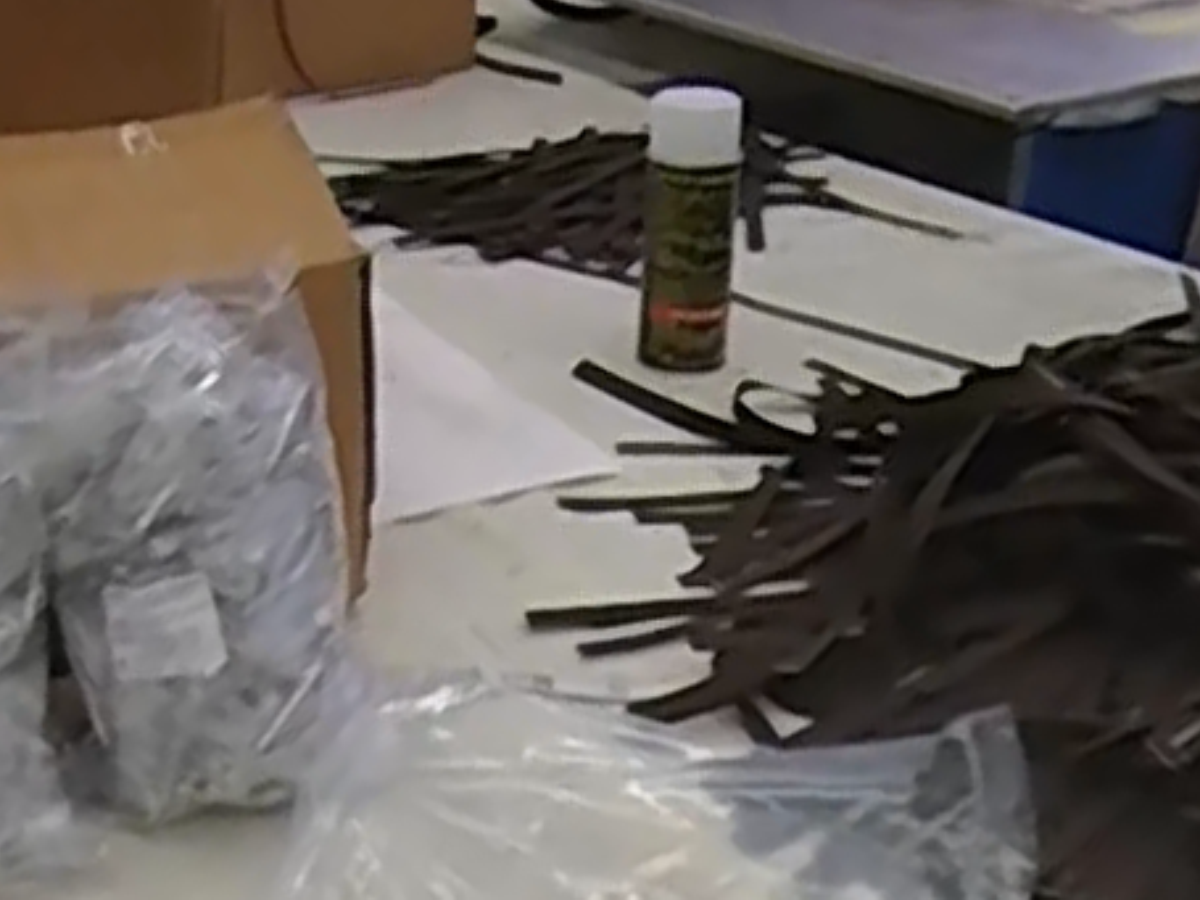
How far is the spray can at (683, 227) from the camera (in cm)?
126.0
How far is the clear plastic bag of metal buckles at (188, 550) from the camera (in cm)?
75.7
